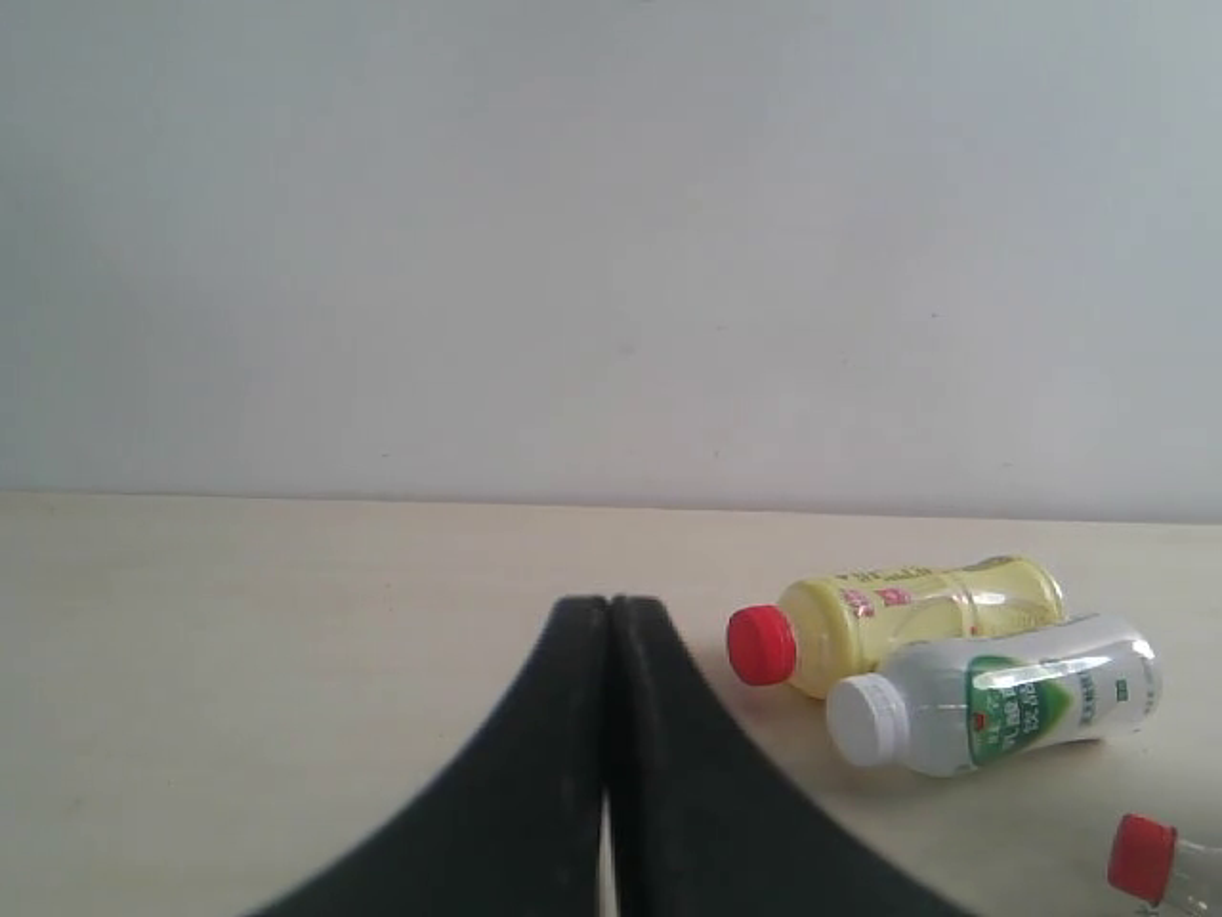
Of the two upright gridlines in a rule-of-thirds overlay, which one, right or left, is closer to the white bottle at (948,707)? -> Right.
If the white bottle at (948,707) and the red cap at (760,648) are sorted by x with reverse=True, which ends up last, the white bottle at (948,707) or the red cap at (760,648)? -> The red cap.
